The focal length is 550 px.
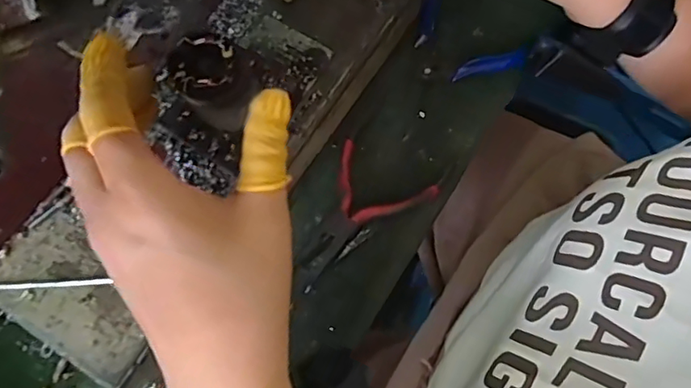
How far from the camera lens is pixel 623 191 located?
27.5 centimetres

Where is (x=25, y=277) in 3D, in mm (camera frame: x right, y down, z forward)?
(-169, 43, 315)

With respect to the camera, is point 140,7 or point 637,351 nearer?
point 140,7

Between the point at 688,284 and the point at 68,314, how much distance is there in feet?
0.997

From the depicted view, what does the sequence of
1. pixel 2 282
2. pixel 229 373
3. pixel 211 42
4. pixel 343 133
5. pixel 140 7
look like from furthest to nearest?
pixel 343 133
pixel 2 282
pixel 211 42
pixel 229 373
pixel 140 7

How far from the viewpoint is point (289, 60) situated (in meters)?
0.326

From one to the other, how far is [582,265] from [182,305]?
0.188 m

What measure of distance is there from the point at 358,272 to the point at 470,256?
0.603ft

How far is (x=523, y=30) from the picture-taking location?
0.380m

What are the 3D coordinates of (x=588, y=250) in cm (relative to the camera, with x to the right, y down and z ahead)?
(12.3, 2.9, 27.3)

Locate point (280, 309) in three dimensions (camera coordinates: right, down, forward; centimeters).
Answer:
(-2.5, 4.6, 22.8)

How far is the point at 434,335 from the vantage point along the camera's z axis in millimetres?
504

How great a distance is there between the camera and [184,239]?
215mm

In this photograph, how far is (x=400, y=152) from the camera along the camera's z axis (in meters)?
0.371

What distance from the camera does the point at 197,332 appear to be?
8.58 inches

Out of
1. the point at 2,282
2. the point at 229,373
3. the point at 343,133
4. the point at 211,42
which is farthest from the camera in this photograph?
the point at 343,133

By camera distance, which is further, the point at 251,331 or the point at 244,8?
the point at 244,8

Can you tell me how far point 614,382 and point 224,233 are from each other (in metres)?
0.171

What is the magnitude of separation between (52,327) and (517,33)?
1.117 feet

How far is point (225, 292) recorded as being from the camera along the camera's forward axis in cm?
21.6

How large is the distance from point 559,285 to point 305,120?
169 mm

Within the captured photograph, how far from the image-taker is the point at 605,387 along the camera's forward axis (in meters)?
0.227
